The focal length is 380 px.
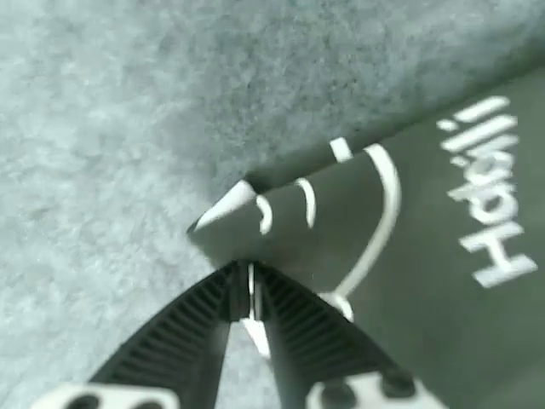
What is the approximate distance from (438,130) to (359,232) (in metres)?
0.043

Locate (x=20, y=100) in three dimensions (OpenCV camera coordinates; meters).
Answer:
(-0.089, -0.037, 0.136)

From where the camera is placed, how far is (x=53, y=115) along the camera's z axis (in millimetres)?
137

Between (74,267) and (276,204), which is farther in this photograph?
(74,267)

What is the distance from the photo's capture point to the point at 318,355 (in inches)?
3.47

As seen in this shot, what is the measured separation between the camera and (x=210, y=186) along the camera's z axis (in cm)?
14.3

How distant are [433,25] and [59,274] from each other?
16.5 centimetres

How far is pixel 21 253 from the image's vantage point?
0.497 feet

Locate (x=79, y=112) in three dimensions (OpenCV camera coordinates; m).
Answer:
(-0.068, -0.033, 0.136)

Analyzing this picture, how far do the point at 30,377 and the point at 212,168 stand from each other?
125mm

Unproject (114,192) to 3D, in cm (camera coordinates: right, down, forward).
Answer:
(-5.9, -0.5, 14.4)

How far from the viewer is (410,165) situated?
0.416 feet

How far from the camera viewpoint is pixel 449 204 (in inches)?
5.10

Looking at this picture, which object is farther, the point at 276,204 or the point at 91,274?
the point at 91,274

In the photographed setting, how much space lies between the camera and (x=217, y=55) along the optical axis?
0.130m

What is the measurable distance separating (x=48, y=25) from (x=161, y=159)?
5.7cm

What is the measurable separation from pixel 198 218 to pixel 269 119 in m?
0.046

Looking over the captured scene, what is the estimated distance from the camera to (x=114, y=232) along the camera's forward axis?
14.8 cm

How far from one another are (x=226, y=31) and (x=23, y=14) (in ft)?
0.224

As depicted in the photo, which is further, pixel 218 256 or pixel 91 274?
pixel 91 274

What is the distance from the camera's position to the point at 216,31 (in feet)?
0.421
